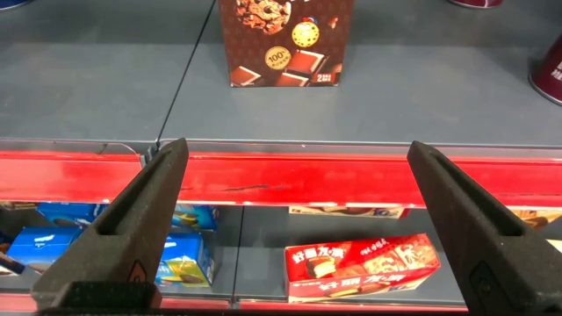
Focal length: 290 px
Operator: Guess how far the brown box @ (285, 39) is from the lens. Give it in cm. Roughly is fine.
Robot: approx. 21 cm
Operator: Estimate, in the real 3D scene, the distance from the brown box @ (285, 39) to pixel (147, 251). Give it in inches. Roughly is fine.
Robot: approx. 7 in
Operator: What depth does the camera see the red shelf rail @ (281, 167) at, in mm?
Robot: approx. 209 mm
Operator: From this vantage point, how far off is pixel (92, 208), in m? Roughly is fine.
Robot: approx. 0.49 m
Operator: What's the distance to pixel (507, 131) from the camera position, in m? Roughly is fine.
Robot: approx. 0.21 m
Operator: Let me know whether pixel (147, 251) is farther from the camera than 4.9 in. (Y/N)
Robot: N
